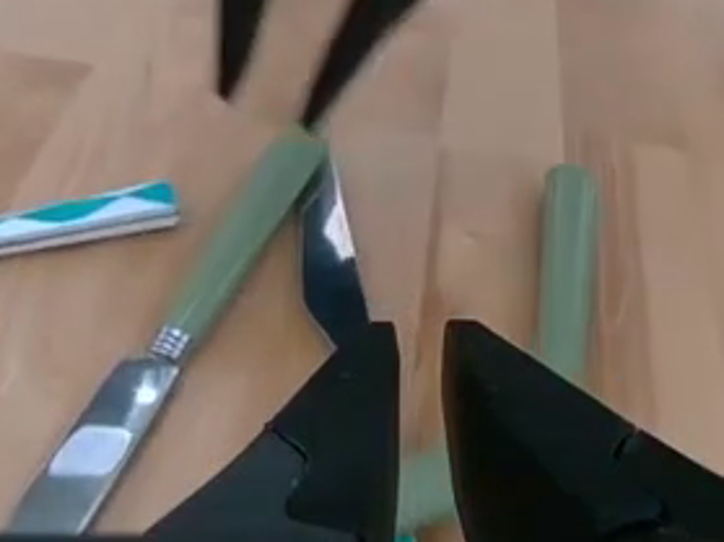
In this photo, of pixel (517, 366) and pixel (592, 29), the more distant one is pixel (592, 29).
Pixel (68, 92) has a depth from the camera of 0.312 m.
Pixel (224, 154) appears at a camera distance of 0.298 m.
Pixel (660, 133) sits 0.327 m from the camera.
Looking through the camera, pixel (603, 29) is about 0.373 m away.
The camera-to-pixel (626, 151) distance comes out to 0.318 m.
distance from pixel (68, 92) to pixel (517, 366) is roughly 0.267 m
